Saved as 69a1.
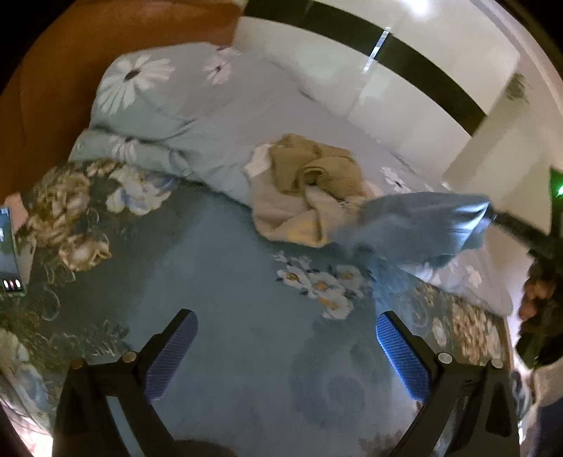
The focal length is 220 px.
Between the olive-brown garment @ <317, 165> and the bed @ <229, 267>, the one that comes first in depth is the bed.
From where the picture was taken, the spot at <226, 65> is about 54.0 centimeters away.
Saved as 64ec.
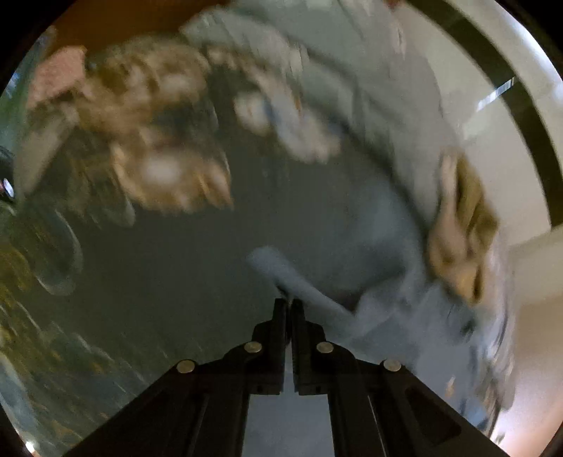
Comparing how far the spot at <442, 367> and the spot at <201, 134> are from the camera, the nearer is the spot at <201, 134>.
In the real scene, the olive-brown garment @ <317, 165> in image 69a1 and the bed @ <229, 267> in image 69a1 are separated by 27.7 centimeters, point to point.
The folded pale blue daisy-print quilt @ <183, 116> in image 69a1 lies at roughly 36.6 centimeters from the camera.
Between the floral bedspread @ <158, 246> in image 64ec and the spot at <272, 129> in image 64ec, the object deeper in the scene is the spot at <272, 129> in image 64ec.
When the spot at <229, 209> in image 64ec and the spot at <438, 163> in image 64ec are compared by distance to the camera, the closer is the spot at <229, 209> in image 64ec.
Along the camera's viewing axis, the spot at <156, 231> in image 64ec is 15.4 centimeters out.
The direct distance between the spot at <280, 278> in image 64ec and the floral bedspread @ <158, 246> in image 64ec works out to 10.2 centimeters.
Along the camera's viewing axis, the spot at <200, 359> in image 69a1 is 26.0 centimeters out.
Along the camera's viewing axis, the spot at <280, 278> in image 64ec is 17.6 centimeters out.
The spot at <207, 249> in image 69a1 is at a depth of 36.4 centimeters.
